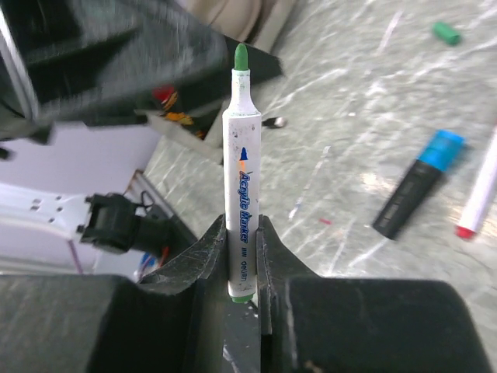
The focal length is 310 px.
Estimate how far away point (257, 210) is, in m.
0.12
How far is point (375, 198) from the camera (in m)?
0.30
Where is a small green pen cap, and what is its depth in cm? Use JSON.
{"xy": [443, 30], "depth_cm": 30.2}
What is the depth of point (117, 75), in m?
0.12
